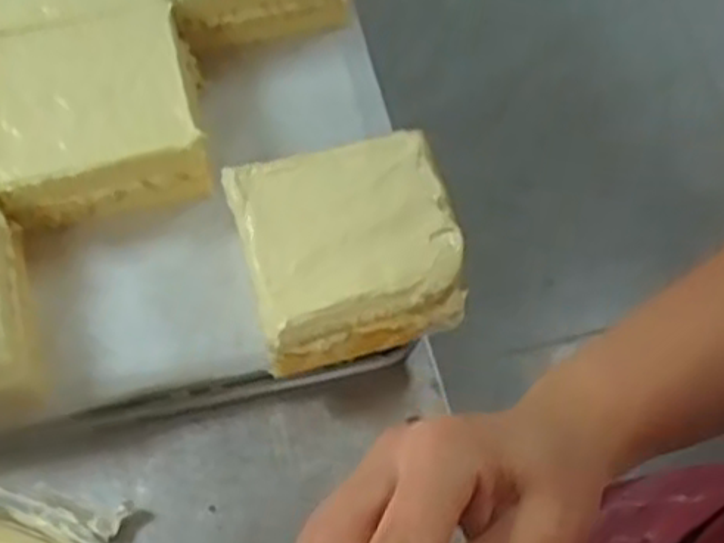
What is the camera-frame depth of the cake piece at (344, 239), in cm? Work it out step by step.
Edges: (320, 150), (376, 353)
Physical size across the view ≈ 13.0 cm
Size in pixels = sqrt((376 - 320)^2 + (353 - 150)^2) = 211 px
Focal length ≈ 960 px
Distance = focal length * physical size / size in pixels = 960 * 13.0 / 211 = 59.1 cm
